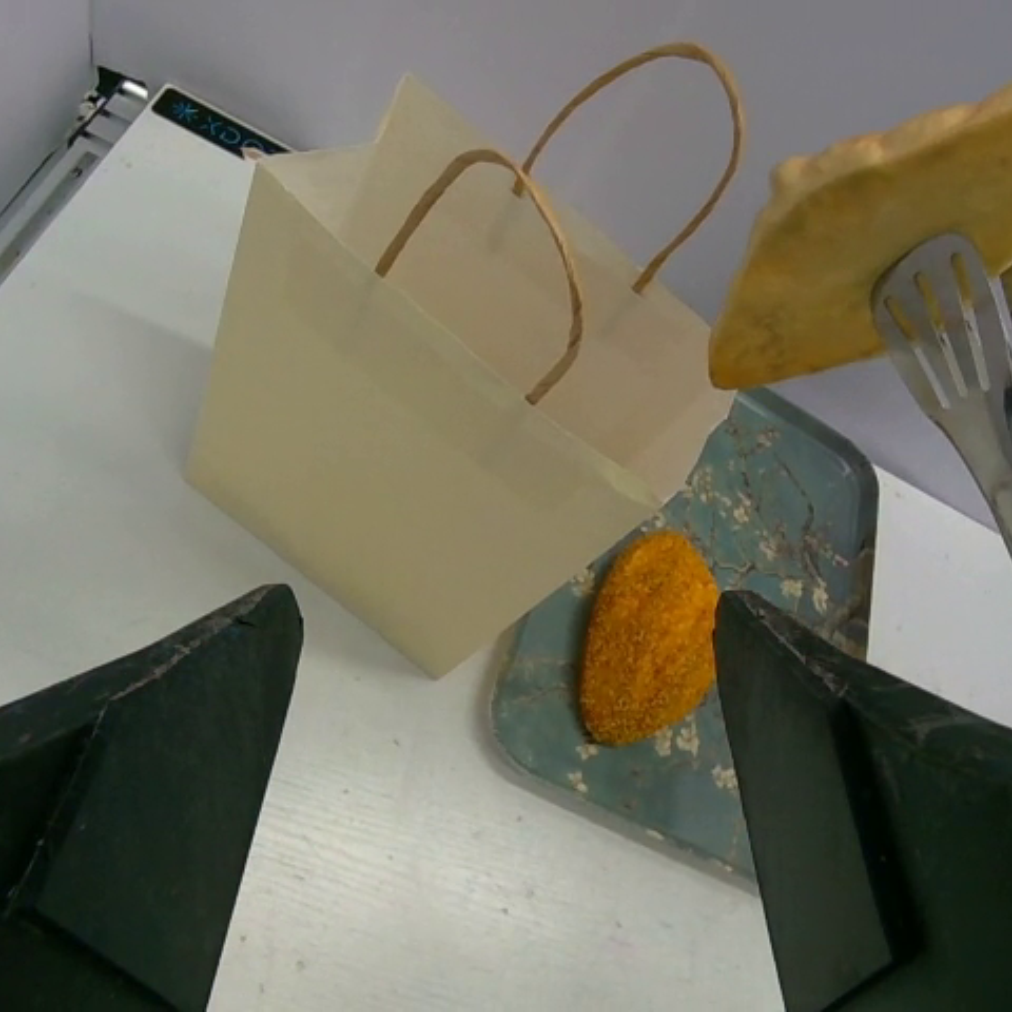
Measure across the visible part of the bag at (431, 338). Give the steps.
Real span: about 20.9 cm
Opposite edges: (250, 193), (651, 515)
Span in pixels = sqrt((651 - 250)^2 + (515 - 193)^2) = 514 px
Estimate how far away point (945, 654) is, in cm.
78.6
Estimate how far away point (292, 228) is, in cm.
32.9
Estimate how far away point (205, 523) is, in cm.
52.5
